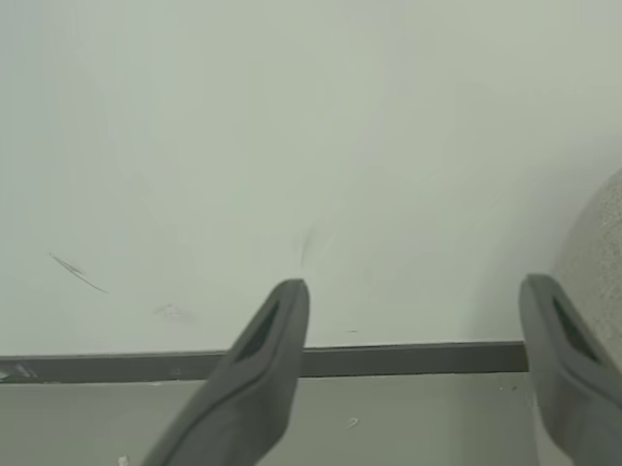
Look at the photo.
**the dark baseboard strip seen at (19, 366) further than 160 cm from cam
(A) No
(B) Yes**
(A)

**the pale wall seen at (234, 51) further than 90 cm from cam
(A) Yes
(B) No**
(B)

**the spot at pixel (219, 423) further than 20 cm from cam
(A) No
(B) Yes**
(A)

